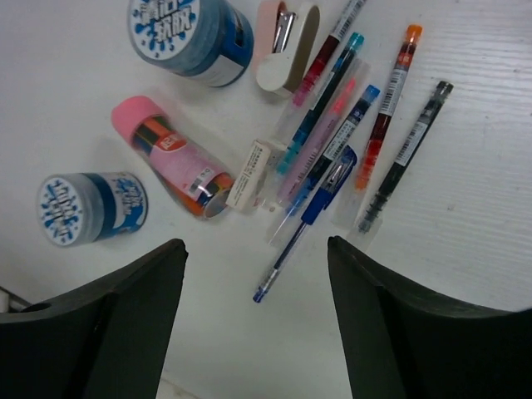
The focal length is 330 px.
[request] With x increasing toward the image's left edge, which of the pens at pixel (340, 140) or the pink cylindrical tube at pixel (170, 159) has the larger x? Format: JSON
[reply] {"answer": "the pink cylindrical tube"}
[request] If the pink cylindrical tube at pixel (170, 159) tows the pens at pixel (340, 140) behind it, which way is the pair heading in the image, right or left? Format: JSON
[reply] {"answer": "left"}
